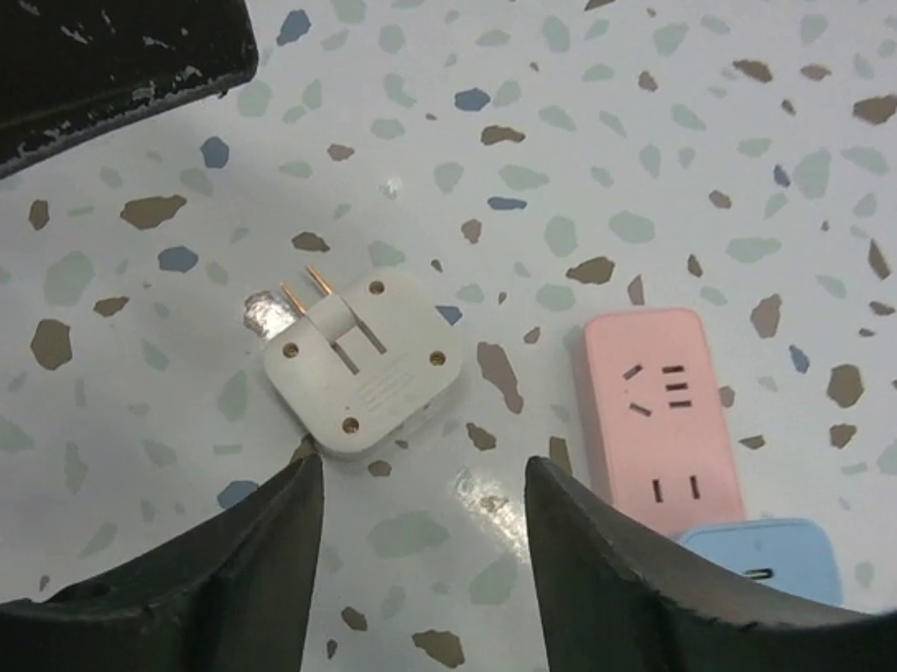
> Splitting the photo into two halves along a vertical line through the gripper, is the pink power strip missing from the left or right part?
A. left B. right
A. left
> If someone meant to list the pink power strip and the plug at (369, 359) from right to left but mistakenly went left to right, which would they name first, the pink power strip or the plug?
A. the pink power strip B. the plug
B. the plug
